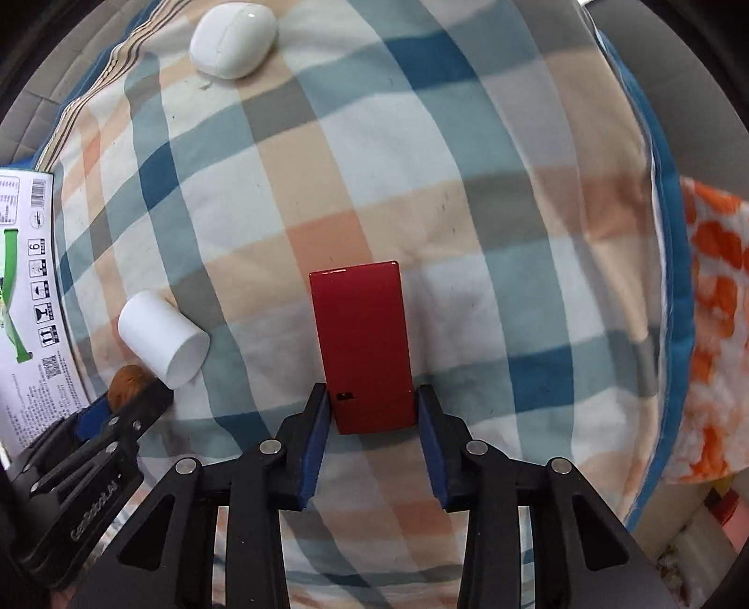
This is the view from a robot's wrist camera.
Does the red box at <357, 303> measure more than 10 mm in width? Reply YES or NO. YES
quick one: does the white cylinder move right or left to get to the red box at <357, 303>? right
